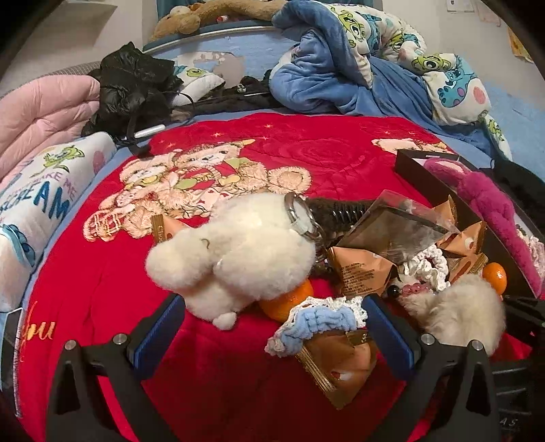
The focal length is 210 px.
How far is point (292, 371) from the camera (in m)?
0.111
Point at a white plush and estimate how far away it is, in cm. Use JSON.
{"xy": [248, 255], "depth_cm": 8.3}
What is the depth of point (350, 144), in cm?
40.2
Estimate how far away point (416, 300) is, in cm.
11.2
